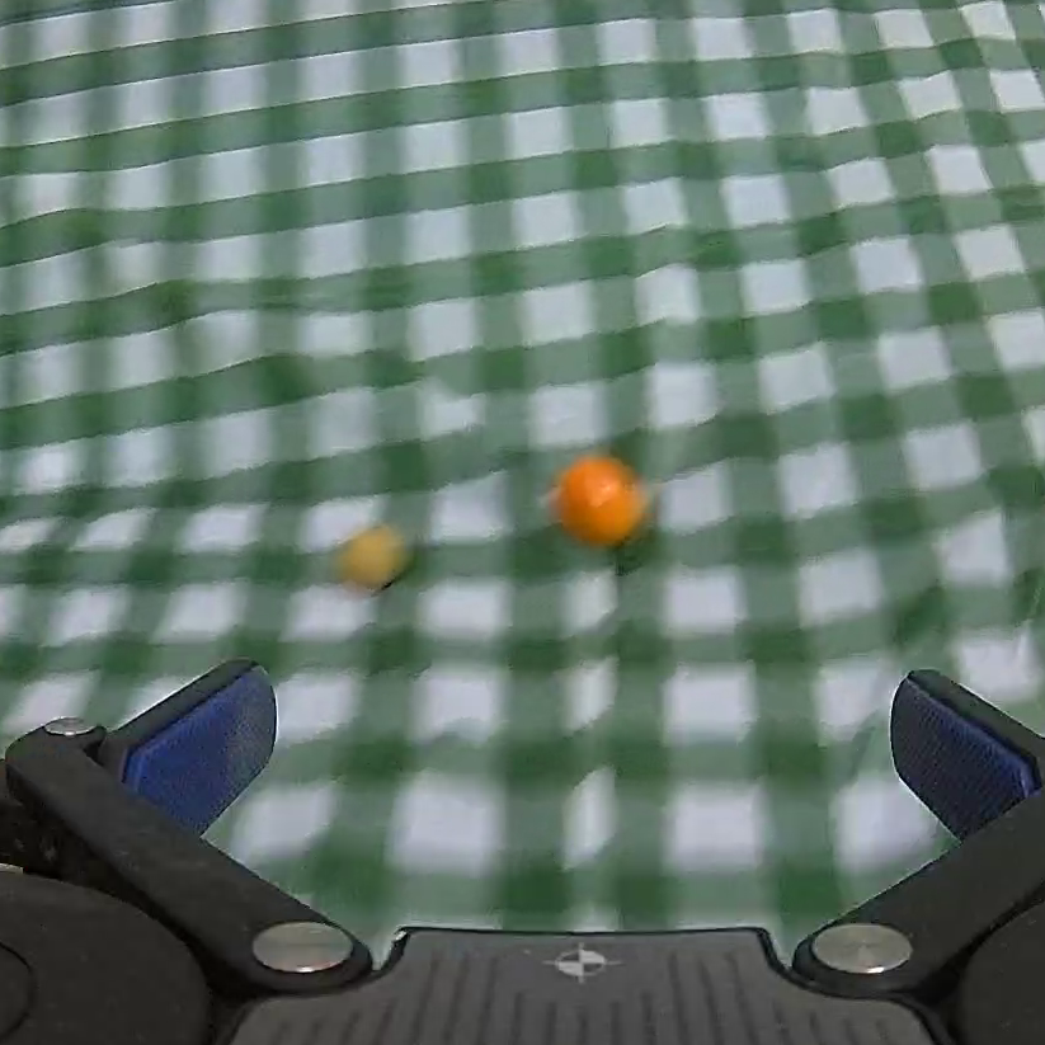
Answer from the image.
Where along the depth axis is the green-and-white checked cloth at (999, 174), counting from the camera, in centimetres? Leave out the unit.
49.9
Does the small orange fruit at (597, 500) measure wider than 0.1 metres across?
No.
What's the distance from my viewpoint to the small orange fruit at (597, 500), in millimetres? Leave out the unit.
426
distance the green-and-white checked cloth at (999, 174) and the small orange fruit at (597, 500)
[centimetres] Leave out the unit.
30.7
